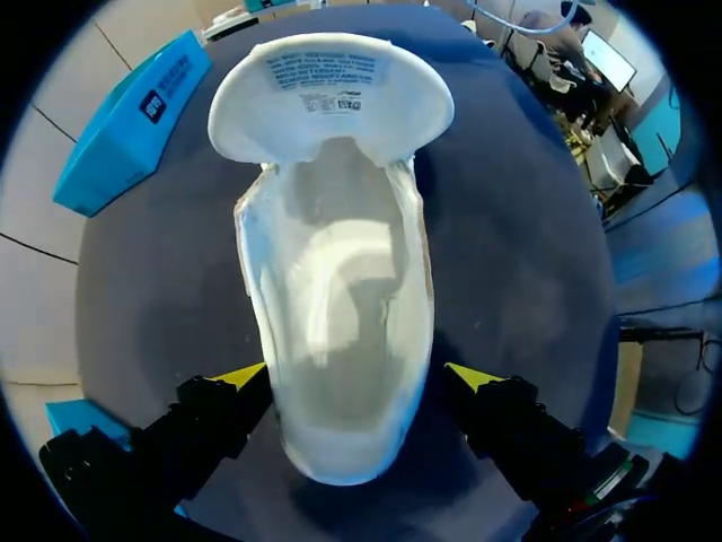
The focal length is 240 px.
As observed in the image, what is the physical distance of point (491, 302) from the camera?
0.185 metres

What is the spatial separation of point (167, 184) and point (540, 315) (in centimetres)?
48.1

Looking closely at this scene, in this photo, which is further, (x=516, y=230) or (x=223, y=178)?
(x=223, y=178)

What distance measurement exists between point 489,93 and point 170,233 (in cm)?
47.9

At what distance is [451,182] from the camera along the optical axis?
209mm

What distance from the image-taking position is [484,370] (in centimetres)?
17.5

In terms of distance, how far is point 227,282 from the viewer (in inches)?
8.04

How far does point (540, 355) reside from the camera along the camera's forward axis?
172 millimetres

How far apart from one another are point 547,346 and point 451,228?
0.153m

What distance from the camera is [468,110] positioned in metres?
0.230

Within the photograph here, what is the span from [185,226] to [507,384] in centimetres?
31.5

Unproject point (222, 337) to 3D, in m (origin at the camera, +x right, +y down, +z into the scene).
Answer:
(-0.129, 0.057, 0.194)

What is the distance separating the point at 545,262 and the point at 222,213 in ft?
1.115

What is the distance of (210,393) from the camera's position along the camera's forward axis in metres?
0.063

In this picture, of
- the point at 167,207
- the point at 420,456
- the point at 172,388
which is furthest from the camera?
the point at 167,207

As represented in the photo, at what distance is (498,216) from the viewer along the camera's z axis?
0.200 meters

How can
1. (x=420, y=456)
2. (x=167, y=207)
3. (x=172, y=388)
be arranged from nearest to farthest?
1. (x=420, y=456)
2. (x=172, y=388)
3. (x=167, y=207)

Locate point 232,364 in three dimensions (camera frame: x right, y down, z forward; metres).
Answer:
(-0.117, 0.081, 0.189)

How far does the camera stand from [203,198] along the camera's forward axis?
22.6 centimetres

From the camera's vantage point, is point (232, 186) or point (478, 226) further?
point (232, 186)

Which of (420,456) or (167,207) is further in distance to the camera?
(167,207)

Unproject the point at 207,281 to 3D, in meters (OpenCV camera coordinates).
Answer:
(-0.153, 0.005, 0.206)

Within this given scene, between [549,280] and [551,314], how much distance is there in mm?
34
